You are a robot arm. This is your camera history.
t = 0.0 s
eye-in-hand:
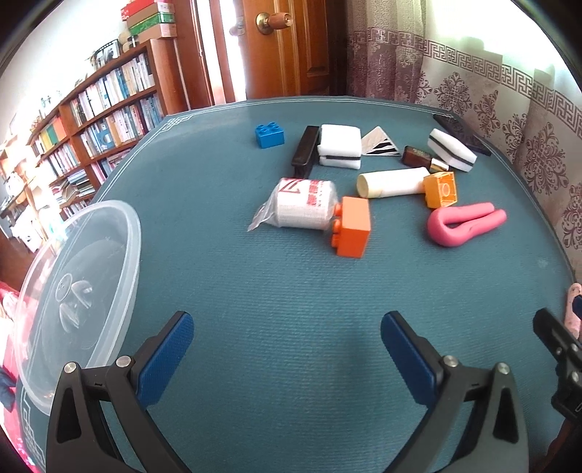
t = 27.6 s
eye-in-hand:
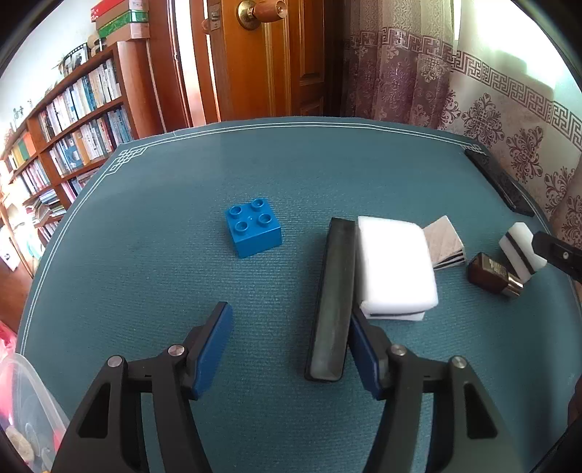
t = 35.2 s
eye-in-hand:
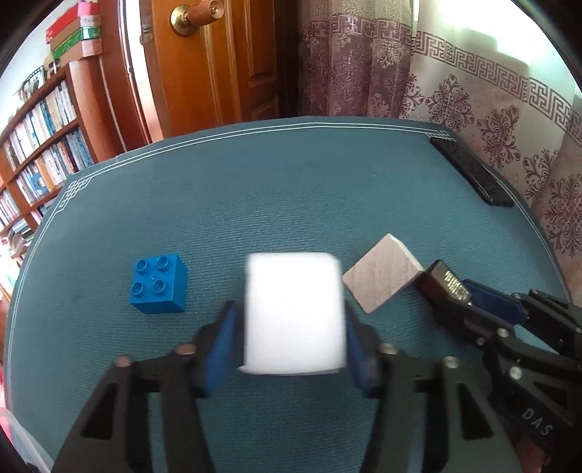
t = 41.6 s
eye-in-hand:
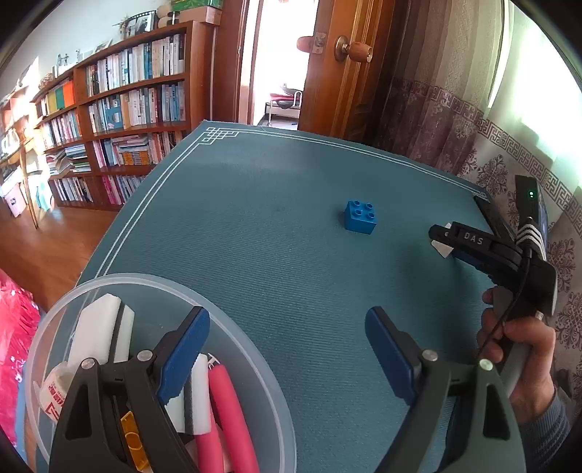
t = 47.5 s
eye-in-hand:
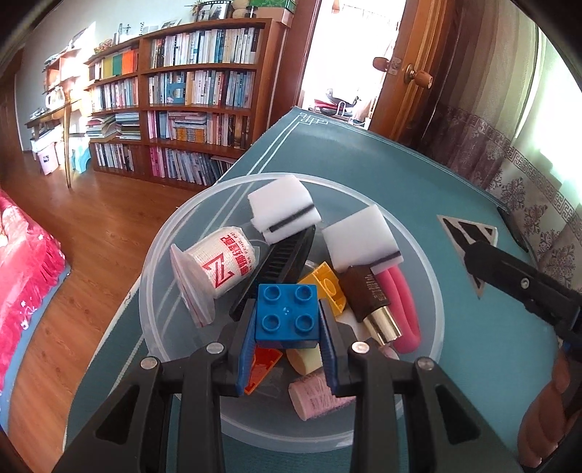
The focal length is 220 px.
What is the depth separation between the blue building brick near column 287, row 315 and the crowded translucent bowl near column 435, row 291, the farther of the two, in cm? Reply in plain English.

Looks like 4.6 cm.

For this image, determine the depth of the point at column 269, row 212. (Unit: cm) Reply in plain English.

Roughly 16.0 cm from the viewpoint.

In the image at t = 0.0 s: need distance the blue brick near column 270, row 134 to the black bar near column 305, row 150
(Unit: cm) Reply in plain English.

I get 7.5 cm.

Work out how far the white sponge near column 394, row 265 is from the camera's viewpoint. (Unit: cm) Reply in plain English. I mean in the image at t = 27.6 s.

Estimated at 11.2 cm.

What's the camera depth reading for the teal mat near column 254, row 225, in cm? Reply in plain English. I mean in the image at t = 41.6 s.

Estimated at 23.5 cm.

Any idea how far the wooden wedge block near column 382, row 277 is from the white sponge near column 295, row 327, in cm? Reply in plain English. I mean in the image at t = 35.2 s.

Straight line: 6.0 cm.

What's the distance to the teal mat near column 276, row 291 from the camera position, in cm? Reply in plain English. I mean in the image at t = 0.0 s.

Its depth is about 14.7 cm.

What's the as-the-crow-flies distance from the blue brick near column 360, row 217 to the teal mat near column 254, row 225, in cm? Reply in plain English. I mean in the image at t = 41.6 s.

Looks like 11.6 cm.

